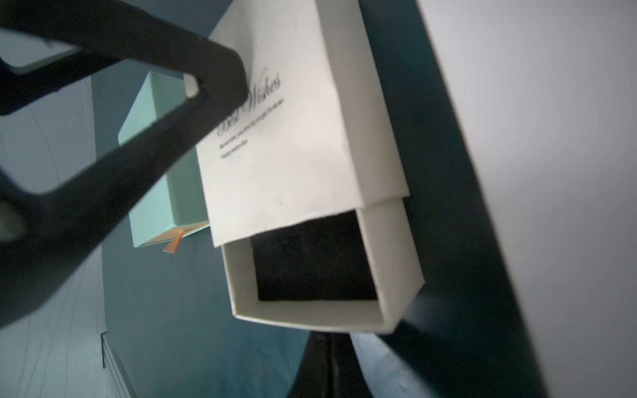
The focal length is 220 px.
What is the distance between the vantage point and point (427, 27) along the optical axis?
0.254 feet

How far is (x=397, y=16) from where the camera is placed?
0.083 metres

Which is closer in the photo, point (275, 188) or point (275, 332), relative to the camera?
point (275, 188)

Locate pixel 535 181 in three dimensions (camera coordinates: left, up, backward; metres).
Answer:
(-0.062, 0.004, -0.064)

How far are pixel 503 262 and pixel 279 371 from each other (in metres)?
0.135

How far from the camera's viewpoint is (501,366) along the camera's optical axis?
72 mm

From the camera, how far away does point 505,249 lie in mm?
69

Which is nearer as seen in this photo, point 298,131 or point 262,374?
point 298,131

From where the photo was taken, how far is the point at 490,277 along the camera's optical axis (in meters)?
0.072

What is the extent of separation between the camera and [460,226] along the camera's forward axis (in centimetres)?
7.7

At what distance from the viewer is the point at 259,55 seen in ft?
0.246

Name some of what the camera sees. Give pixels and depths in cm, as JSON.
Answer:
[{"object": "plain white box", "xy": [551, 137], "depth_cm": 6.0}]

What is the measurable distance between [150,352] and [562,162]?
1.381ft

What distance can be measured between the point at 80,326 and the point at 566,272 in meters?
0.767

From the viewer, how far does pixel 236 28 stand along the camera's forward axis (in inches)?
3.21

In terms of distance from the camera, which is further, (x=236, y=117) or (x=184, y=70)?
(x=236, y=117)

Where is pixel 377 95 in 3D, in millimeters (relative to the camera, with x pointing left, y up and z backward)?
(-21, 34, -81)
